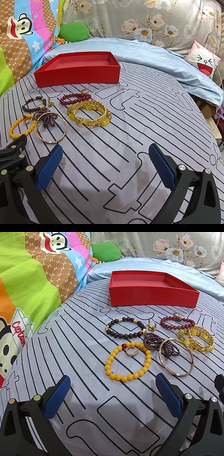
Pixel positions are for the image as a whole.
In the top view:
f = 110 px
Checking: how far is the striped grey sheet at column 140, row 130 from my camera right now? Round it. 17 cm
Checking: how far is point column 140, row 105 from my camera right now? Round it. 22 cm
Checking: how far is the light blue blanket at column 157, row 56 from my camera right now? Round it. 58 cm
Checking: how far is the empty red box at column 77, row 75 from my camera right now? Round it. 25 cm
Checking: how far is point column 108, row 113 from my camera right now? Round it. 19 cm
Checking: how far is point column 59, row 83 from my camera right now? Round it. 26 cm
